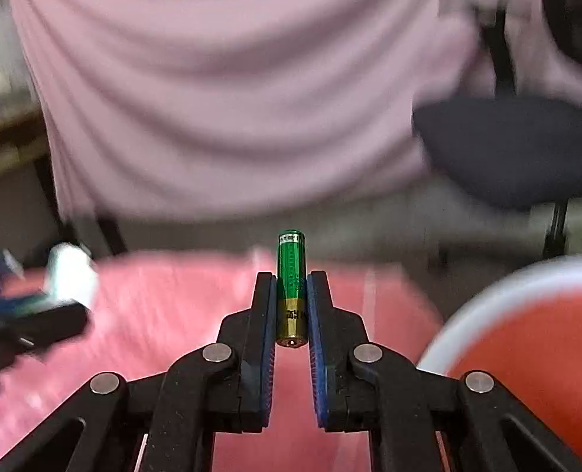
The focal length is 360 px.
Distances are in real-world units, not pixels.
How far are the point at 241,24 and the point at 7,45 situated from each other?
113.7cm

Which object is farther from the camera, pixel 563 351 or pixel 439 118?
pixel 439 118

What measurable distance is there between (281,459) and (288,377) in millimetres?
59

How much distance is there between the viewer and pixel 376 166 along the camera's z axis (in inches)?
36.99

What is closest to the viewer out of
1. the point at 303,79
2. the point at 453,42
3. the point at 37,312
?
the point at 37,312

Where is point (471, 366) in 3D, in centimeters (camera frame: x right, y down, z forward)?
(12.3, 9.3, 21.6)

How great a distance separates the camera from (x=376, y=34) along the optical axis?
0.79 metres

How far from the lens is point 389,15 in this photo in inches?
29.65

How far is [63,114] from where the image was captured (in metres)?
1.00

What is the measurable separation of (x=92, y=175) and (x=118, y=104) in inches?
10.75

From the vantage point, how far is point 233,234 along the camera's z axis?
1.27 m

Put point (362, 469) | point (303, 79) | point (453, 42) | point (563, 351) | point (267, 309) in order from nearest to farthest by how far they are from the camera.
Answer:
point (267, 309), point (362, 469), point (563, 351), point (453, 42), point (303, 79)

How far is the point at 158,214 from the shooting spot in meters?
1.14

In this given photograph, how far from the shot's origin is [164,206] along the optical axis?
44.26 inches

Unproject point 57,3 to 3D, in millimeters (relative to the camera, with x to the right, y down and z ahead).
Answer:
(-794, -749, 839)

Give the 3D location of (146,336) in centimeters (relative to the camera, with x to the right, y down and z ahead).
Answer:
(-11.2, 8.2, 26.4)

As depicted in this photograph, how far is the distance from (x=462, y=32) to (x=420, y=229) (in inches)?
24.02

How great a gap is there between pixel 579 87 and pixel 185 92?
110.6 cm

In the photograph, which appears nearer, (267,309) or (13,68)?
(267,309)

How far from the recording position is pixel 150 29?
0.86 metres

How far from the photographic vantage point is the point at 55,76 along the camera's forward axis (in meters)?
0.96

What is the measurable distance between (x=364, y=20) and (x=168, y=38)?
1.781ft
